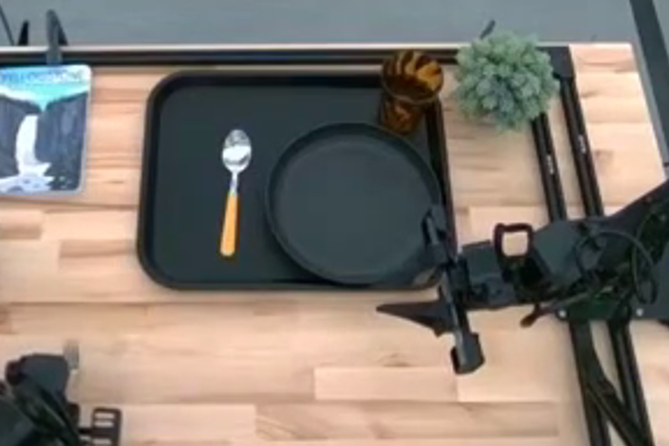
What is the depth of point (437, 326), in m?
0.810
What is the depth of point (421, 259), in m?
0.818
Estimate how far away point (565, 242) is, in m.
0.740
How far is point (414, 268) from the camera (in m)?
0.818
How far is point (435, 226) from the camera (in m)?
0.821
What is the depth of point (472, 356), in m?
0.761
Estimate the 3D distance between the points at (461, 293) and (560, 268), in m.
0.129
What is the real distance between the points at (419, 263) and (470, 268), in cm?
7.5
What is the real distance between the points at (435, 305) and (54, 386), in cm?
44.2
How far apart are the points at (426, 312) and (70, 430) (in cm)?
43.5
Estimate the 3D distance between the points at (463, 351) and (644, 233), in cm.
23.3
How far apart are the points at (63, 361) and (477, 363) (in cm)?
46.8
